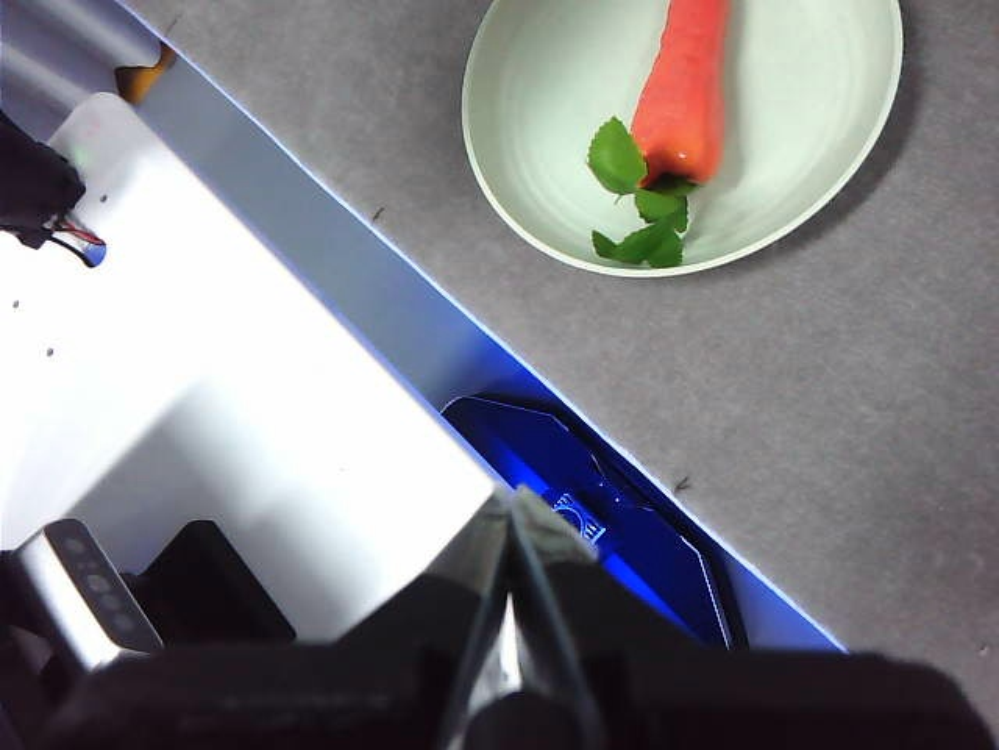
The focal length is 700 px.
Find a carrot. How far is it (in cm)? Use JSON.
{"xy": [678, 125], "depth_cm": 30.4}
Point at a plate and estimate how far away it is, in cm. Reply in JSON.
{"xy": [814, 66], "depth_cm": 32.6}
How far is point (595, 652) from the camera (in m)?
0.07
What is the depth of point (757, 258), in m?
0.32
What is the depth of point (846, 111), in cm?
31.4
